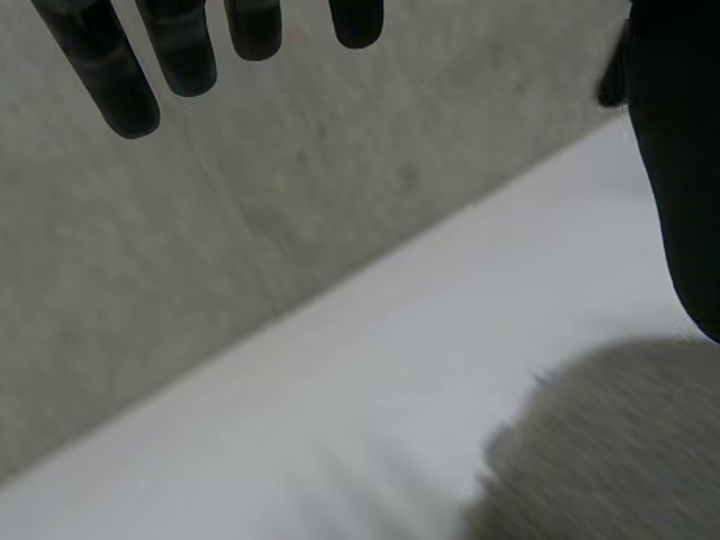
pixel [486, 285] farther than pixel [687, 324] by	18 centimeters
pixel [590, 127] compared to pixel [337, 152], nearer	pixel [337, 152]
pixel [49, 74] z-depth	60 centimeters
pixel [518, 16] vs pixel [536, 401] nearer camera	pixel [536, 401]
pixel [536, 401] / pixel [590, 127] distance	62 centimeters
